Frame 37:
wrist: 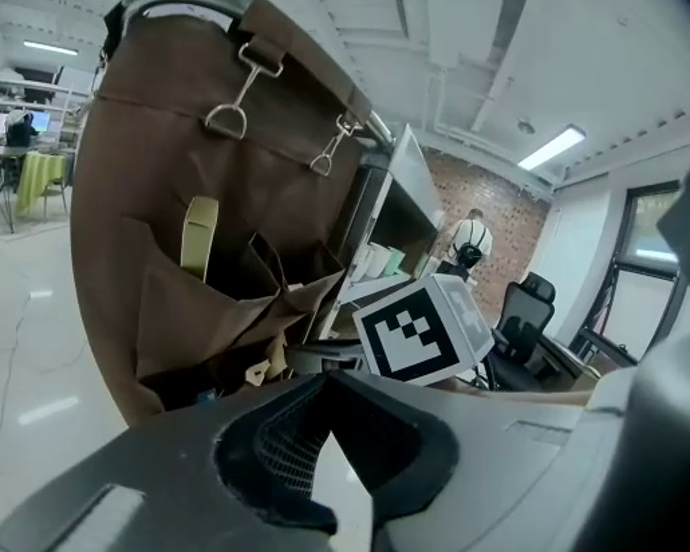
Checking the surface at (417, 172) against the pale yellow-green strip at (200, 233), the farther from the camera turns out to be the surface at (417, 172).
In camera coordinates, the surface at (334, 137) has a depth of 170 mm.
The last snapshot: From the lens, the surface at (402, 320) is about 135 mm away.
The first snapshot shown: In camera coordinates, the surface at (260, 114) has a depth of 108 mm.
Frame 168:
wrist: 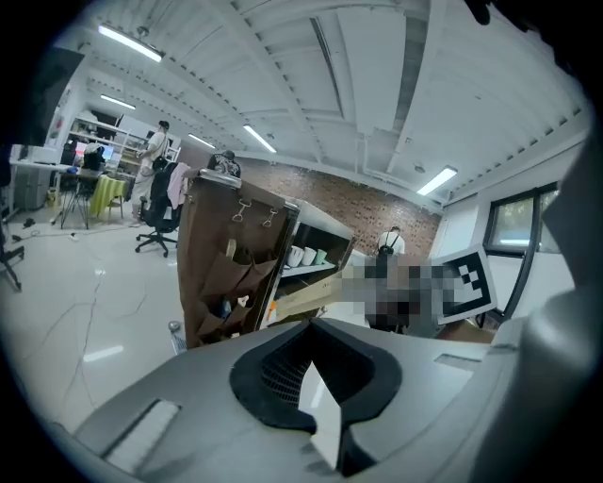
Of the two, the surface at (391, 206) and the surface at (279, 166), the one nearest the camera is the surface at (391, 206).
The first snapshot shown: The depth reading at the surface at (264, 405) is 69 mm.
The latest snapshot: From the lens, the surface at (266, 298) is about 545 mm away.
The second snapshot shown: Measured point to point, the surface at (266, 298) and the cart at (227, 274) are 250 mm apart.
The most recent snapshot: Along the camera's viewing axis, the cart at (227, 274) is 344 mm out.
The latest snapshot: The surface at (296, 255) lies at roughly 685 mm from the camera.
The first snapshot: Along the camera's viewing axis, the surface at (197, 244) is 92 mm out.
